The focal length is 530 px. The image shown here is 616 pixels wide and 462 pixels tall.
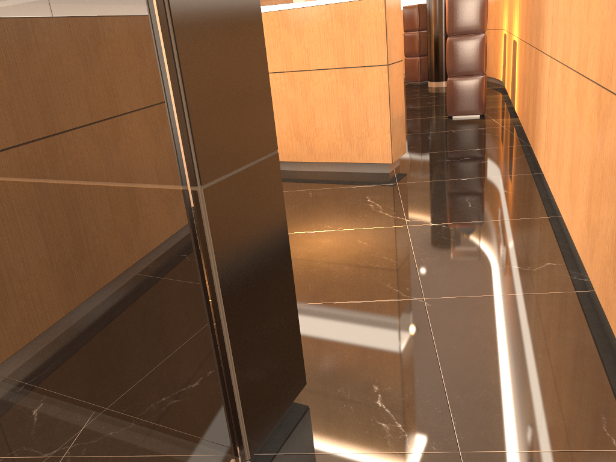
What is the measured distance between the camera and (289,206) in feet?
13.7

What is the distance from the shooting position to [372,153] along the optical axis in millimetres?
4717

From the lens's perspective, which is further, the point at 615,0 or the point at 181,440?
the point at 615,0

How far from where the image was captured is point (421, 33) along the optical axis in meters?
10.5

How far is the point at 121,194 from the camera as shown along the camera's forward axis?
1079 mm

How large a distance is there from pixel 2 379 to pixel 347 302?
194 centimetres

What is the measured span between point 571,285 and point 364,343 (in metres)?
1.09

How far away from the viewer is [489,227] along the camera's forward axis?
11.0 ft

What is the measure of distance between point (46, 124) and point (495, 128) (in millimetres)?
5899

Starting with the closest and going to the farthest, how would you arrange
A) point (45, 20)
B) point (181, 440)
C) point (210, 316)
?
1. point (45, 20)
2. point (181, 440)
3. point (210, 316)

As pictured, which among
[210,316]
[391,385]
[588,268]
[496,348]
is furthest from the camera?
[588,268]

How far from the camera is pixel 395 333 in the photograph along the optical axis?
2.33m

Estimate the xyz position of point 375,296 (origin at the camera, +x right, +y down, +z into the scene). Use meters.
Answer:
(0.33, 0.33, 2.66)

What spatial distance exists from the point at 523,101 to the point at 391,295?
12.4ft

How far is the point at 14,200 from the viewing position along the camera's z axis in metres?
0.83

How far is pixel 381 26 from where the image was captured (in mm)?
4292

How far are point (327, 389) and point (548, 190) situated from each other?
2684 mm

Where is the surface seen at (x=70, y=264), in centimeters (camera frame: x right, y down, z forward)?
(-42, 6, 94)

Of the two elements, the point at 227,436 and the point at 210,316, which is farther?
the point at 227,436

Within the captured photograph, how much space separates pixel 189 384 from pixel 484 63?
627 cm

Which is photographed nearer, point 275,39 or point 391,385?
point 391,385

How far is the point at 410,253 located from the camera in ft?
10.2

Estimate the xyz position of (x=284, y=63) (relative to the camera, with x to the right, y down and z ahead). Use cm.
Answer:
(-21, -150, 479)
